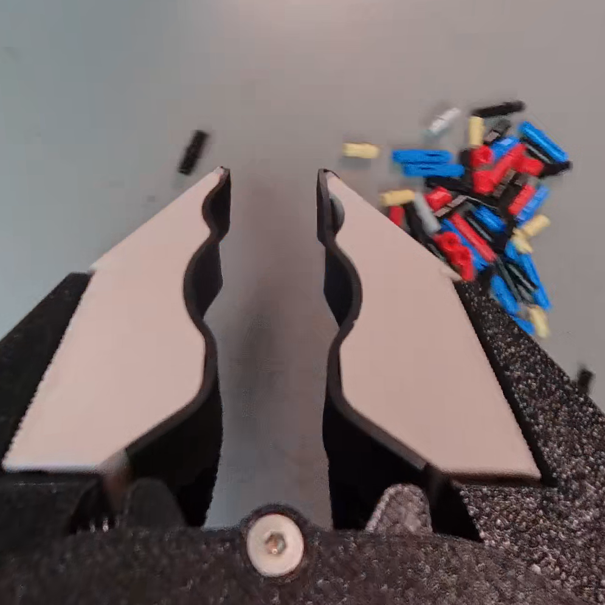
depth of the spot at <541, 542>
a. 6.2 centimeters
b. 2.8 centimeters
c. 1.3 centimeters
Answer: a. 6.2 centimeters
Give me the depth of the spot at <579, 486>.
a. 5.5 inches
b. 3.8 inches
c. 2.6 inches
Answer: c. 2.6 inches
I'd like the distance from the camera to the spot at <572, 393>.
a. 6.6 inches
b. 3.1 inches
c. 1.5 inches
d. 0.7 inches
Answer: b. 3.1 inches
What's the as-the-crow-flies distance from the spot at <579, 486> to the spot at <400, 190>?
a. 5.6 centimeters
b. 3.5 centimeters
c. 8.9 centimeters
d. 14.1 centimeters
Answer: d. 14.1 centimeters
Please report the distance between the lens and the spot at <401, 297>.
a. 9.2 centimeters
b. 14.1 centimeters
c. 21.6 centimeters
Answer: a. 9.2 centimeters
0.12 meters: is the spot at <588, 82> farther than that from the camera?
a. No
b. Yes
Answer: b. Yes
